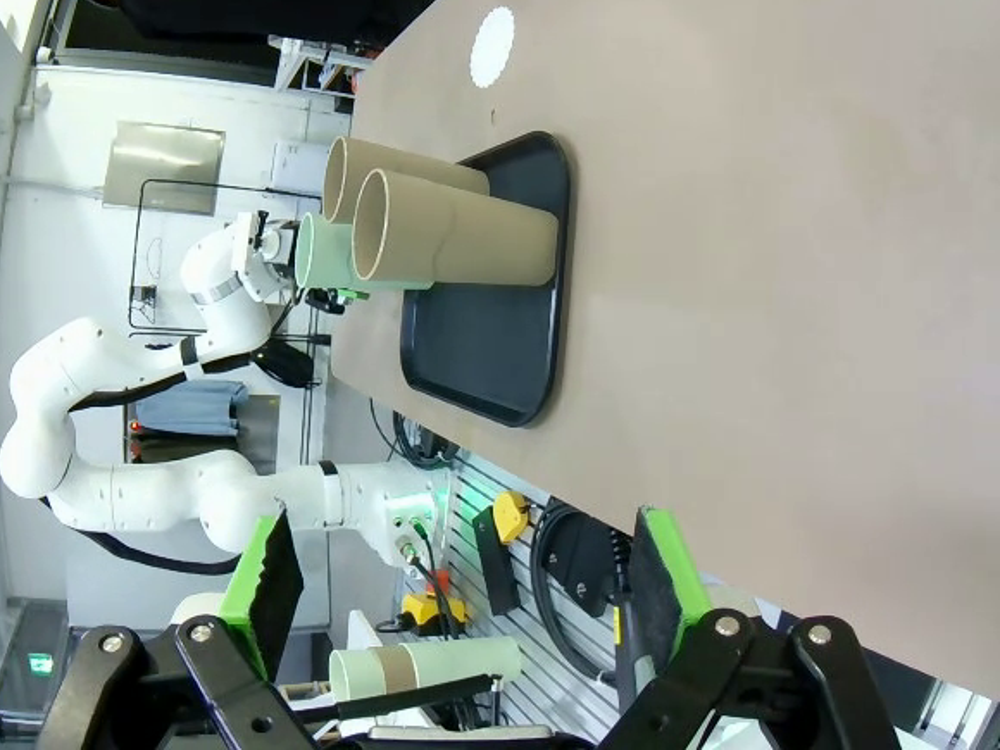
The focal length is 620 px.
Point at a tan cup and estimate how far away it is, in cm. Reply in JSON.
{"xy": [419, 231], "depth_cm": 44.4}
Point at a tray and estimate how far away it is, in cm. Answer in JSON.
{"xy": [480, 343], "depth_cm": 63.3}
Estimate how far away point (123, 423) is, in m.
3.91
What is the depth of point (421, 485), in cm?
102.3
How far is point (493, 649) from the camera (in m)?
0.77
